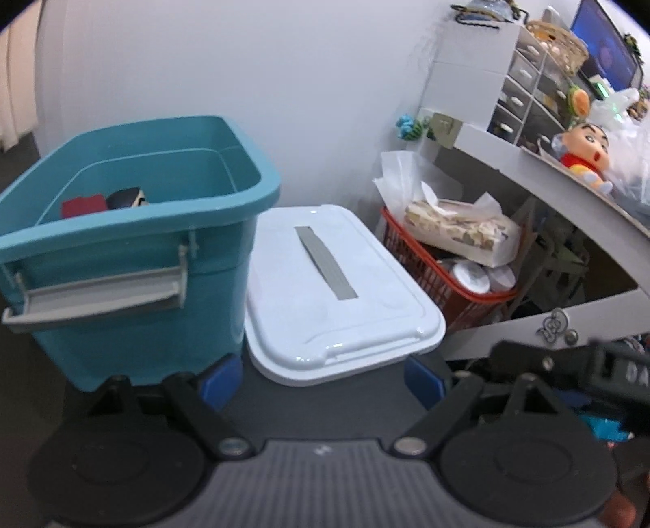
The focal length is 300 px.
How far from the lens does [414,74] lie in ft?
1.28

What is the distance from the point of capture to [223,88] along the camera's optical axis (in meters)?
0.34

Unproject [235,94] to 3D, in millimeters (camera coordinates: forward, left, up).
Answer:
(347, 121, 270)

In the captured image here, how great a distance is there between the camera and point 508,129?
0.32 m

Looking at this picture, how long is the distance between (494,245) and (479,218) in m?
0.04

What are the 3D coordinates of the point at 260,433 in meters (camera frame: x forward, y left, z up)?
(0.194, 0.044, -0.106)

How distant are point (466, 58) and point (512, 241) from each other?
0.29m

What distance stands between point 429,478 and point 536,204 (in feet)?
1.89

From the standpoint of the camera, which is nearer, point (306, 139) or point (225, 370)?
point (225, 370)

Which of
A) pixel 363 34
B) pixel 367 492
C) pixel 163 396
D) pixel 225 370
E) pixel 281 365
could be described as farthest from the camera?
pixel 363 34

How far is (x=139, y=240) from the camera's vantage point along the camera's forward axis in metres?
0.12

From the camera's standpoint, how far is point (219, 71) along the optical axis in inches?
12.46

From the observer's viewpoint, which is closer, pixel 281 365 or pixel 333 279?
pixel 281 365

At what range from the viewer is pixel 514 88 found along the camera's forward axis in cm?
28.0

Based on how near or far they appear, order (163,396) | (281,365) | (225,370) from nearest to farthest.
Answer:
(163,396) → (225,370) → (281,365)

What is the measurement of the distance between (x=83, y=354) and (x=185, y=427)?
14.3cm

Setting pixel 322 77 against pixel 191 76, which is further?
pixel 322 77

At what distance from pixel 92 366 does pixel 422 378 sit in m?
0.21

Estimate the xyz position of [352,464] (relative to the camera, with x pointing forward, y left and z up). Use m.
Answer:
(0.053, -0.006, -0.037)

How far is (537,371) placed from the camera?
113mm

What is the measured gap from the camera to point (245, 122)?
38.1 cm

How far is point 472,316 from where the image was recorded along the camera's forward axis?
0.34 meters

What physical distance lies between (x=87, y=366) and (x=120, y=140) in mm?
271
